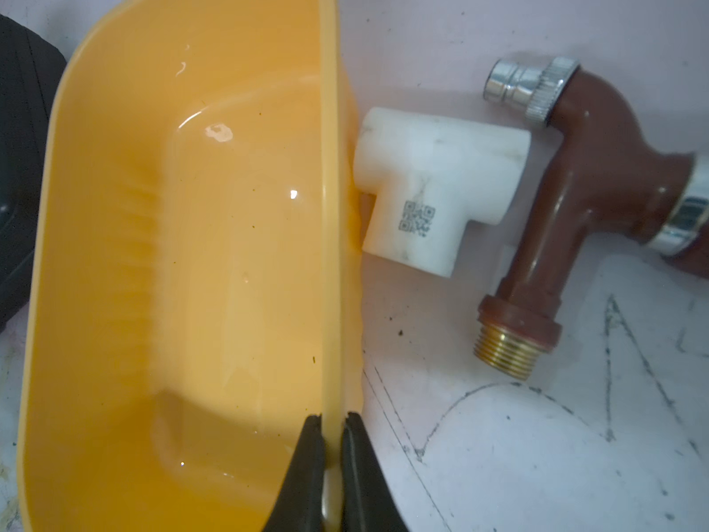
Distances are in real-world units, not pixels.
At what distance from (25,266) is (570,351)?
1.134ft

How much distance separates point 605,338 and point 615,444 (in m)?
0.036

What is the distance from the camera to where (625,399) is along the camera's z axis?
12.1 centimetres

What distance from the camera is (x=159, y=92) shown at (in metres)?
0.170

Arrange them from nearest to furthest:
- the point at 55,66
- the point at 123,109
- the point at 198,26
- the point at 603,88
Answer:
the point at 603,88 < the point at 198,26 < the point at 123,109 < the point at 55,66

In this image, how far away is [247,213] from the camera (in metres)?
0.173

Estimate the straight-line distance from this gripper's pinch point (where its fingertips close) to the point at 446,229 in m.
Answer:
0.075

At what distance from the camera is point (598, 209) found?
4.19 inches

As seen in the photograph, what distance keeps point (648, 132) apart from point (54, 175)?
0.870 ft

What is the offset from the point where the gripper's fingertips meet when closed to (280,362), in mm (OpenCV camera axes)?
(-33, 0, 65)

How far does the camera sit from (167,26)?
14.1 cm

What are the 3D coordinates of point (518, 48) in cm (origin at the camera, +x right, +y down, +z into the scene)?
(7.3, -9.1, 13.8)

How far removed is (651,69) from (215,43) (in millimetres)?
195

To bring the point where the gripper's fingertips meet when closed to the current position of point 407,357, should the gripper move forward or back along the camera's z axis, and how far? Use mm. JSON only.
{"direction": "forward", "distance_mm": 49}

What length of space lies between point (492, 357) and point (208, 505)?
15.3 cm

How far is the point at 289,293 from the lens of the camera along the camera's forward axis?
0.162m

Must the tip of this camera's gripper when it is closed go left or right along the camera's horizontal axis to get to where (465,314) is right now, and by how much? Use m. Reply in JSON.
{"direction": "right", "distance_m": 0.057}

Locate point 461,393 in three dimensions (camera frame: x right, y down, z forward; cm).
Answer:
(4.6, 5.2, 13.7)

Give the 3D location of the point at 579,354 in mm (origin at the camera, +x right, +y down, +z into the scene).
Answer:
(87, 32, 126)

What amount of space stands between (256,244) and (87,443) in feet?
0.432

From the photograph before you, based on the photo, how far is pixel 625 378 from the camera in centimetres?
12.1

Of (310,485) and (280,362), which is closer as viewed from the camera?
(310,485)

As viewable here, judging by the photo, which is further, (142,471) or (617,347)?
(142,471)

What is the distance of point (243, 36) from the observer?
147mm

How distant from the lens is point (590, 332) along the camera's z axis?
12.5cm

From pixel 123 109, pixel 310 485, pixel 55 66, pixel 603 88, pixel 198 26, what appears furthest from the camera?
pixel 55 66

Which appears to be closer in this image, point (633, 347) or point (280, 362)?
point (633, 347)
